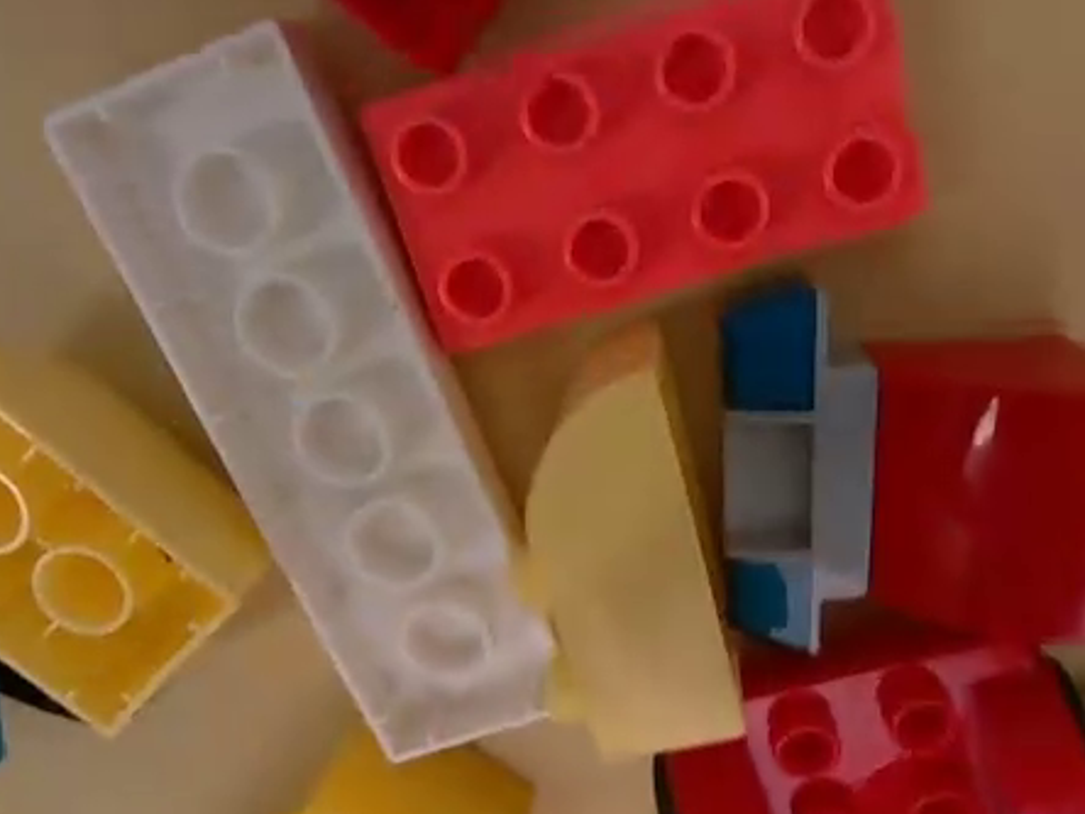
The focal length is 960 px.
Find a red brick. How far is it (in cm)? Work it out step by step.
Position in the image: (643, 155)
Edge pixels: (401, 237), (902, 77)
Apparent span = sqrt((902 - 401)**2 + (237 - 77)**2) = 526 px
True span ~ 6.4 cm
Depth = focal length * true span / apparent span = 960 * 6.4 / 526 = 11.7 cm
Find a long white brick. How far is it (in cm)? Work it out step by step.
Position in the image: (301, 377)
Edge pixels: (157, 68), (520, 728)
Apparent span = sqrt((520 - 157)**2 + (728 - 68)**2) = 753 px
True span ~ 10.1 cm
Depth = focal length * true span / apparent span = 960 * 10.1 / 753 = 12.9 cm
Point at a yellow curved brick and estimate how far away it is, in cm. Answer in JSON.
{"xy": [631, 551], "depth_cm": 11.8}
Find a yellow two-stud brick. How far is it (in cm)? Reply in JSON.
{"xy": [57, 526], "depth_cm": 12.7}
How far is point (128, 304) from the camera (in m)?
0.138
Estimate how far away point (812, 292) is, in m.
0.124
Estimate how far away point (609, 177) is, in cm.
11.7
